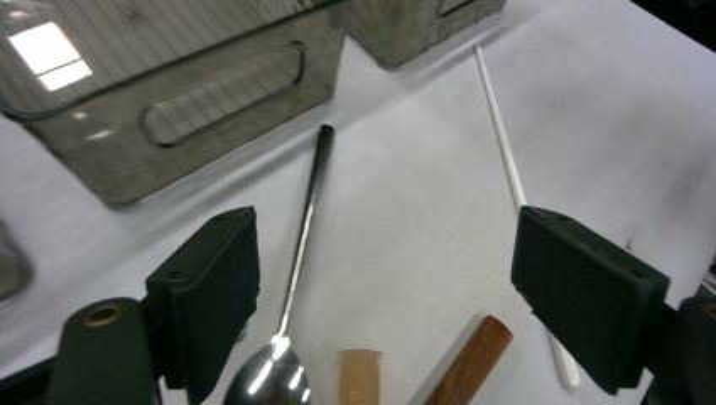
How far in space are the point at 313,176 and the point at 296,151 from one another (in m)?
0.021

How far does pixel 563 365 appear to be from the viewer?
19.1 centimetres

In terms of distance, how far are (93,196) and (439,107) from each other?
0.713 feet

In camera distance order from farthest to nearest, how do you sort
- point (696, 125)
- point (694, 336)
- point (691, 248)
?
1. point (696, 125)
2. point (691, 248)
3. point (694, 336)

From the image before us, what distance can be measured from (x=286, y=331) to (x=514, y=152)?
7.41 inches

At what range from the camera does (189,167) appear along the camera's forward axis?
196 mm

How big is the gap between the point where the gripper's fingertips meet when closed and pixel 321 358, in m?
0.094

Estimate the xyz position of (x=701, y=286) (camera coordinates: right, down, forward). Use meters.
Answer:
(0.226, 0.055, 0.240)

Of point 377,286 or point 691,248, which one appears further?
point 691,248

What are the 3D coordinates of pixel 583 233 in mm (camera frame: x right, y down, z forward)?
(50, 7, 80)

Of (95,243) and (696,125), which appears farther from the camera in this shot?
(696,125)

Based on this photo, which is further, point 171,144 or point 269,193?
point 269,193

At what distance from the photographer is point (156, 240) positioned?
18.5 cm

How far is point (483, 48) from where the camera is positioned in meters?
0.296

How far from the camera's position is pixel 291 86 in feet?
0.665

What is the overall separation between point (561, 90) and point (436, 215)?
166mm

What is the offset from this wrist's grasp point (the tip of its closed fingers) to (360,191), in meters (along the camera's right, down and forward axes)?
(-0.008, -0.014, 0.104)

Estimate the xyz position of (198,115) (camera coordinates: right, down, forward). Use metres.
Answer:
(-0.075, -0.041, 0.172)

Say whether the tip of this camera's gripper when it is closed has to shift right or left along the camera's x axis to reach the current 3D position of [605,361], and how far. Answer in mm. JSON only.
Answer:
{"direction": "right", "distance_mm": 39}

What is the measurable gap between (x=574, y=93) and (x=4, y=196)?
0.375 m

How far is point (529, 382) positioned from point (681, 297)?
12.2cm

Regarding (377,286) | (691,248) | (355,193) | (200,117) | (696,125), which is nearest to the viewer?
(200,117)

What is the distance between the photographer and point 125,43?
23.4 cm

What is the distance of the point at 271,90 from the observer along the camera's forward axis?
0.640ft

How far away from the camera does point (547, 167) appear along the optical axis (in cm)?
25.1

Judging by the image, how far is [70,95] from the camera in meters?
0.211

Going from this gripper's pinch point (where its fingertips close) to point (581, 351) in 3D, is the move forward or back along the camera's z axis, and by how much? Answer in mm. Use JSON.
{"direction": "back", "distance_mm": 37}
